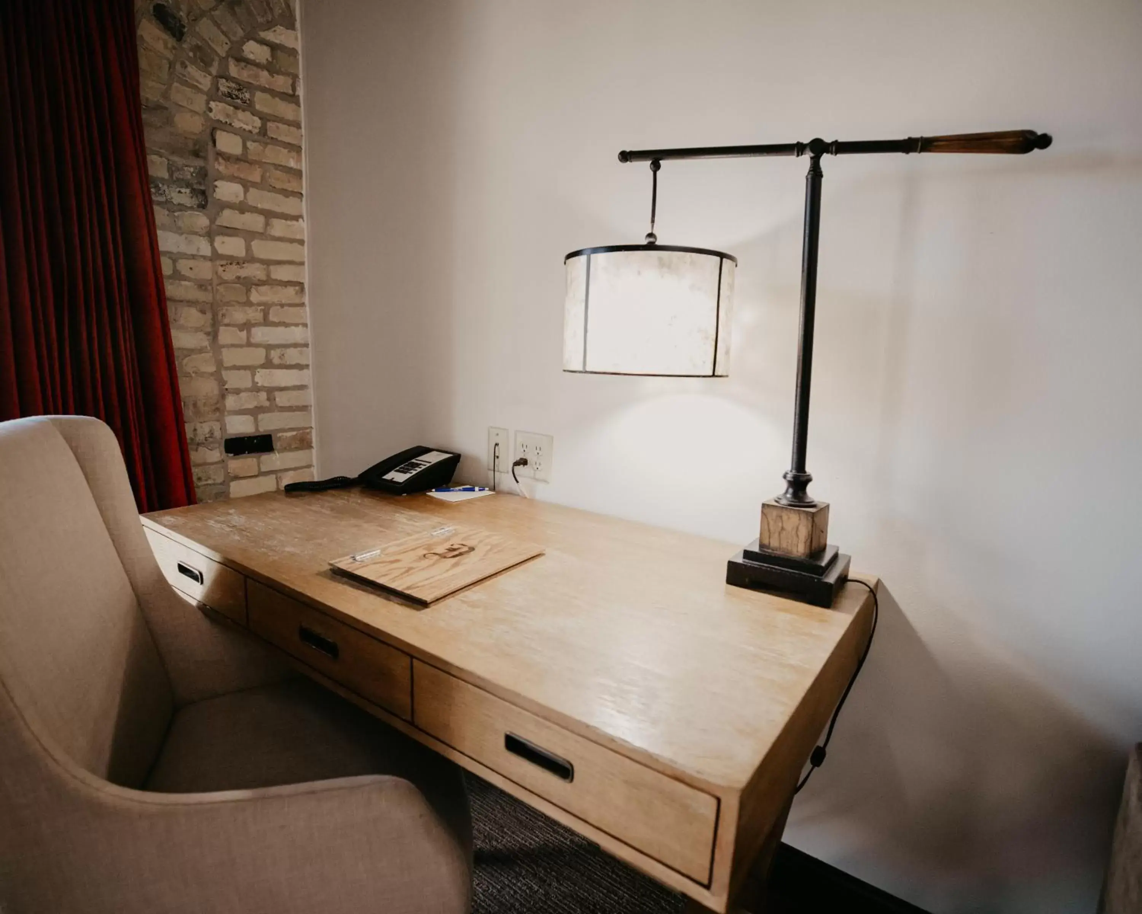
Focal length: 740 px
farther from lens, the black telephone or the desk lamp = The black telephone.
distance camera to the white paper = 4.9 ft.
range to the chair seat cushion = 3.3 ft.
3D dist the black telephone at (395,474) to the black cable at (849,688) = 3.1 ft.
